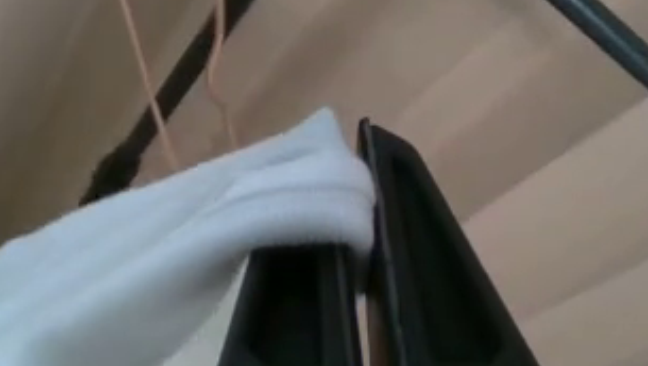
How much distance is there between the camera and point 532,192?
2.509ft

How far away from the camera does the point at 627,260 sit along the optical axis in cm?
81.3

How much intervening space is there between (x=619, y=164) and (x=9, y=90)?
76.0 cm

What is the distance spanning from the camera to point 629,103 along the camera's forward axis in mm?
671

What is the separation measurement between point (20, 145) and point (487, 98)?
2.320 ft

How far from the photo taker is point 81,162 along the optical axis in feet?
3.17

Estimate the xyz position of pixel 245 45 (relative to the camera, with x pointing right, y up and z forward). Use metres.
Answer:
(-0.085, 0.149, 0.748)

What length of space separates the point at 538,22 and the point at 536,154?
15.2 cm

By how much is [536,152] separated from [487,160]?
5.5cm

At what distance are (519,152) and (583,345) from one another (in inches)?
14.24

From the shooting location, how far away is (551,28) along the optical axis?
0.65 meters

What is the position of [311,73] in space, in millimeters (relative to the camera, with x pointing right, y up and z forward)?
(-14, 120, 764)

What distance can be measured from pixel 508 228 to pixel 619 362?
1.022 feet

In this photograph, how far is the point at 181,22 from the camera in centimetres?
74.3

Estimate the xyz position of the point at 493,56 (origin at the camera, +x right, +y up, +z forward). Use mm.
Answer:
(166, 124, 684)

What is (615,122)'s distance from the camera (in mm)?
683

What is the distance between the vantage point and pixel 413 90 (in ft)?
2.41

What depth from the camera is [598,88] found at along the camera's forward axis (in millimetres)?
674
